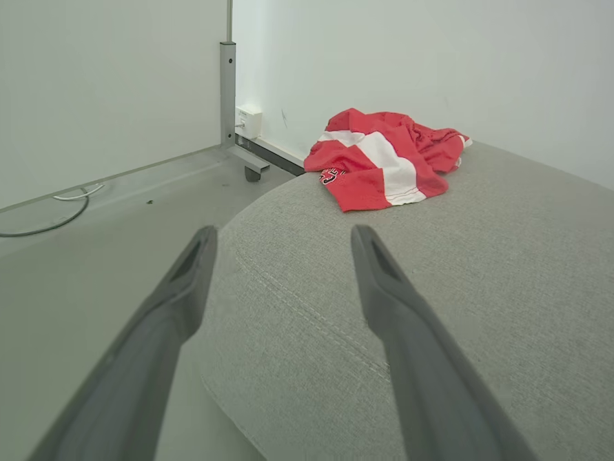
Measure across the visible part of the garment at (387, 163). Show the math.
True size ≈ 18.2 cm
Endpoints: (308, 156), (452, 170)
Apparent size = √((452 − 308)² + (170 − 156)²) = 145 px
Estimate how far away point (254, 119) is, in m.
1.021
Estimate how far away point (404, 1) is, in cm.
67.5
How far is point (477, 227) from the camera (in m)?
0.317
